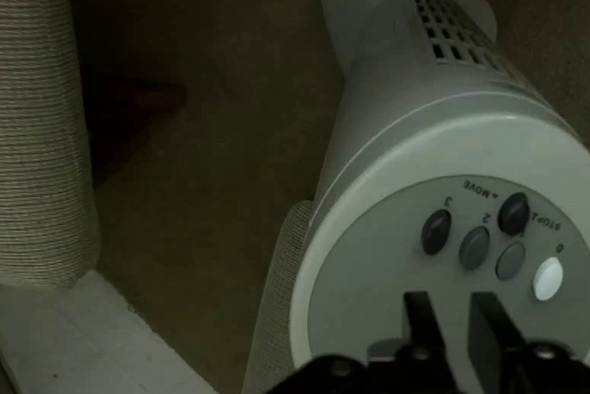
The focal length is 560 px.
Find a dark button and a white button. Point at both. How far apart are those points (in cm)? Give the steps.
Dark button: pixel (437, 232), depth: about 22.5 cm
White button: pixel (547, 279), depth: about 23.6 cm
Difference in the image plane: about 5.2 cm
Depth difference = 23.6 - 22.5 = 1.1 cm
Distance = sqrt(difference in the image plane^2 + depth difference^2) = sqrt(5.2^2 + 1.1^2) = 5.3 cm
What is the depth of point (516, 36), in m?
0.89
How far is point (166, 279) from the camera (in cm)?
112.6
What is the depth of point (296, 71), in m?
0.92
